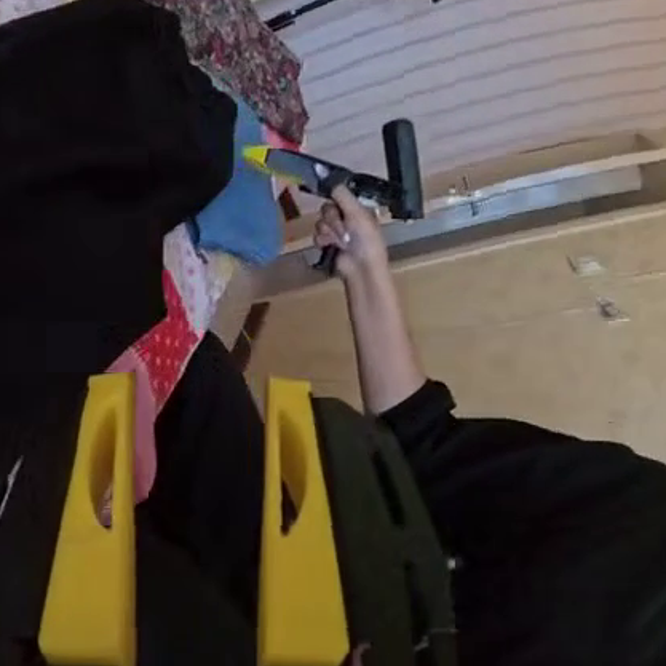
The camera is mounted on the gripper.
how far away is the spot at pixel column 336, row 382 from the camera in this shot
1.31 meters
Please estimate how far the spot at pixel column 72, row 633 lies from the spot at pixel column 377, row 53.
2.31 meters
Which is more close to camera, the spot at pixel column 377, row 53 or the spot at pixel column 72, row 633?
The spot at pixel column 72, row 633
